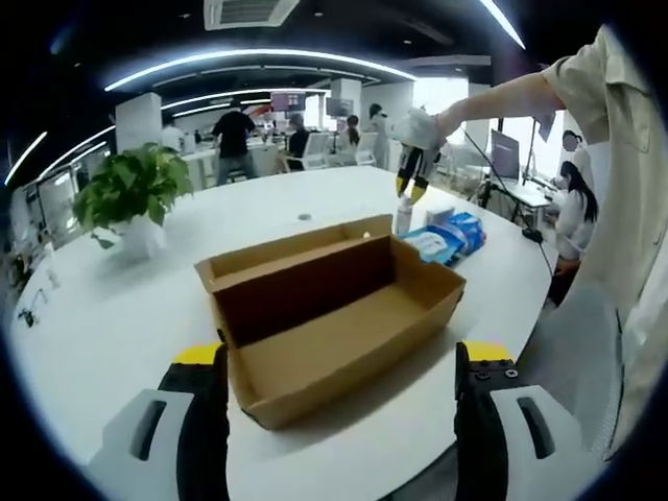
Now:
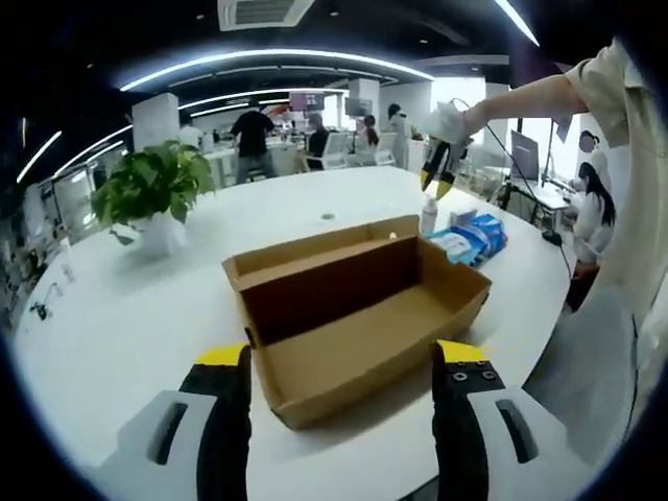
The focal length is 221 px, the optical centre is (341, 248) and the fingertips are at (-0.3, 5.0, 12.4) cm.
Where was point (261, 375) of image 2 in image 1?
[232, 375]
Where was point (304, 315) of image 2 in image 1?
[277, 316]
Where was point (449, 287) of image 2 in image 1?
[422, 286]
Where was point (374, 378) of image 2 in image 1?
[344, 377]
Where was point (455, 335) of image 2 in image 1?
[431, 333]
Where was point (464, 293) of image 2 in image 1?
[438, 291]
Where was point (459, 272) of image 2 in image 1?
[432, 271]
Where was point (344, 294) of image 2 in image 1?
[318, 294]
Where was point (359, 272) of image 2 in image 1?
[332, 272]
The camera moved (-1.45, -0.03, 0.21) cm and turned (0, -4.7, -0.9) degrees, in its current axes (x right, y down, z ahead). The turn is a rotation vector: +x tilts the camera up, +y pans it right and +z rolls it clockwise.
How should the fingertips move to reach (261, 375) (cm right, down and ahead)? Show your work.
In image 1: (232, 375)
Lens distortion: too large to triangulate
Estimated depth ~ 15.8 cm
Right of the camera ~ -6.9 cm
Down from the camera ~ 10.9 cm
Offset = (right, down, depth) - fingertips = (-6.9, 10.9, 15.8) - (-0.3, 5.0, 12.4) = (-6.6, 5.9, 3.4) cm
If I closed now, would that point be between the fingertips? no
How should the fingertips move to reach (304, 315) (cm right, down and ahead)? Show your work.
In image 1: (277, 316)
Lens distortion: small
Corrected for the turn = (277, 316) rotated by (0, 4.7, 0.9) degrees = (295, 314)
Parallax in x = 295 - 304 = -9 px, too small to triangulate
Estimated depth ~ 29.9 cm
Right of the camera ~ -5.3 cm
Down from the camera ~ 9.5 cm
Offset = (right, down, depth) - fingertips = (-5.3, 9.5, 29.9) - (-0.3, 5.0, 12.4) = (-5.0, 4.5, 17.5) cm
If I closed now, would that point be between the fingertips? no
